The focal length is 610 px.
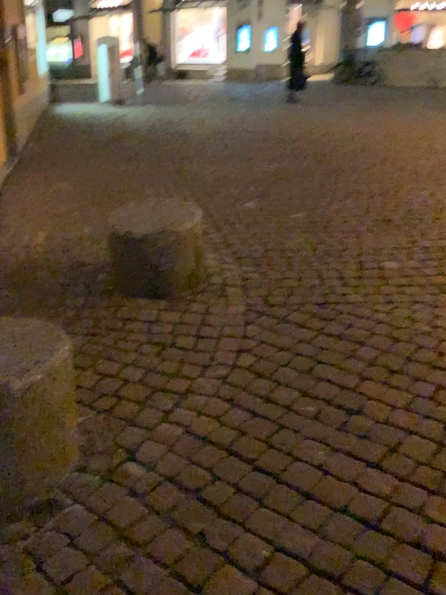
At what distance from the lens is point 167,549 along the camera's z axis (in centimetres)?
164

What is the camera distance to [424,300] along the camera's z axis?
295 centimetres

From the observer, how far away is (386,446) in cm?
197

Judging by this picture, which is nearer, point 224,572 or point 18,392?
point 224,572

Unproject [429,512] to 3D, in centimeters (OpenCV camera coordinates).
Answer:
(57, 59, 170)

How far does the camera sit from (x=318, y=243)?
3.76 m

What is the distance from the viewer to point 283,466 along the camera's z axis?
1.91 metres

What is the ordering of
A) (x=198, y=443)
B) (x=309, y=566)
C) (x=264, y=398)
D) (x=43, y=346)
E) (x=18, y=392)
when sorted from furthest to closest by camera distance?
(x=264, y=398) → (x=198, y=443) → (x=43, y=346) → (x=18, y=392) → (x=309, y=566)

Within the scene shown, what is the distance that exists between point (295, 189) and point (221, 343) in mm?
2576

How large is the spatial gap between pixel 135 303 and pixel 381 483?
1547mm

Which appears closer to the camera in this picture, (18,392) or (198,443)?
(18,392)

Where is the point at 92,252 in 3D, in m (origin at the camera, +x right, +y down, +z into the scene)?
(-0.77, -0.27, 3.58)

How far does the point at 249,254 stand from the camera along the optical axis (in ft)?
11.8

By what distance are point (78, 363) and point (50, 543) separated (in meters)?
0.91

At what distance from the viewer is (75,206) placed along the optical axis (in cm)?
442

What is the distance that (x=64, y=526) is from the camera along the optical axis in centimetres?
173

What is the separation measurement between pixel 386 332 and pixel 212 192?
8.41ft

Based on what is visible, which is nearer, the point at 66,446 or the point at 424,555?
the point at 424,555

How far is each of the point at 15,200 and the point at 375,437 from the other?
3.39 metres

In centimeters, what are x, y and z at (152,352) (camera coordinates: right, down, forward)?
(-30, 23, 258)

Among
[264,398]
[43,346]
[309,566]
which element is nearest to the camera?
[309,566]

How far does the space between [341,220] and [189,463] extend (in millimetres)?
2625

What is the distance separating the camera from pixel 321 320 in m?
2.80
